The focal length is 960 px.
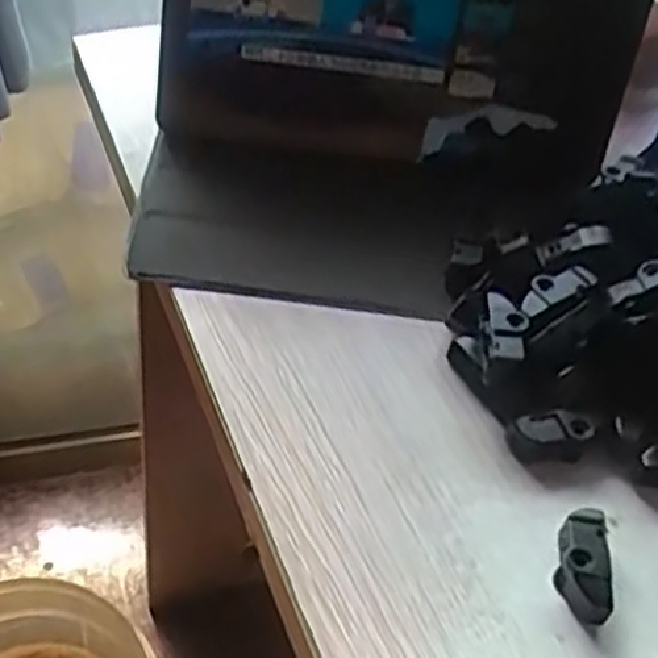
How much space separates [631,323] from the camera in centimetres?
46.3

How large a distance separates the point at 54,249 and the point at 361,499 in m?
1.033

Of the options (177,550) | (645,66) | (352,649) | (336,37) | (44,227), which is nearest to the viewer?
(352,649)

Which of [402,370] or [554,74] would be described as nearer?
[402,370]

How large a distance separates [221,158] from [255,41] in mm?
67

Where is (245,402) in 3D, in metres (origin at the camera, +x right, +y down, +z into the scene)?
(-0.040, 0.035, 0.451)

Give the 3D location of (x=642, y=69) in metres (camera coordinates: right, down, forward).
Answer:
(0.186, -0.155, 0.616)

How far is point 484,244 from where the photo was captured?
0.515 m

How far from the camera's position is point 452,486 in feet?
1.424

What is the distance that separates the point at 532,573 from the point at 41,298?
1123 mm

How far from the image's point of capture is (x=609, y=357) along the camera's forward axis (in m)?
0.456

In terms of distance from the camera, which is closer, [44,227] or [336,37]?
[336,37]

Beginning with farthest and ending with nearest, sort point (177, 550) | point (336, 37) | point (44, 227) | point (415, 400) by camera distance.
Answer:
point (44, 227) → point (177, 550) → point (336, 37) → point (415, 400)

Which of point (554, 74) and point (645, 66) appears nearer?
point (554, 74)

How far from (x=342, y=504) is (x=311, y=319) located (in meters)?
0.110

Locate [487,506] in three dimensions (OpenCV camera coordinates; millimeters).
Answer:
(69, 78, 431)

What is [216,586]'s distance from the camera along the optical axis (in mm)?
1168

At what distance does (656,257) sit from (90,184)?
93.6 cm

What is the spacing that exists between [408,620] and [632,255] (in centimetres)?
21.7

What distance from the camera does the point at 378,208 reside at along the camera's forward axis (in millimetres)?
562

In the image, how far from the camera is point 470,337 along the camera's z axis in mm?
485

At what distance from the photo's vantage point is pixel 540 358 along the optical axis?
0.453m

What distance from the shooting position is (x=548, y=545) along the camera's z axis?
42.1 centimetres
